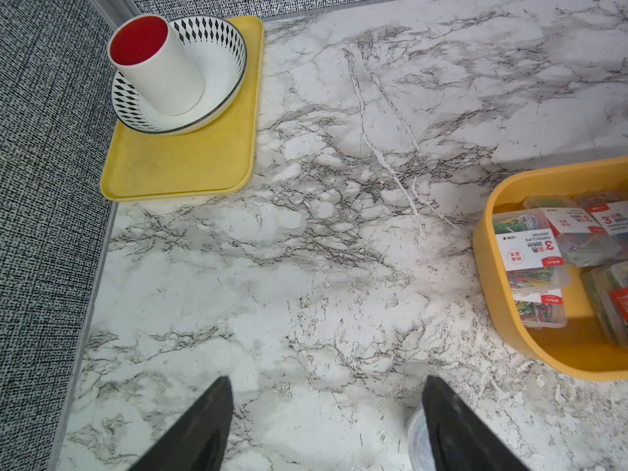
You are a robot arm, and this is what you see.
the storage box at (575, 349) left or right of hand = right
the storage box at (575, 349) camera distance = 9.4 in
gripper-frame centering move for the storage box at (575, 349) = right 9.0 in, down 4.0 in
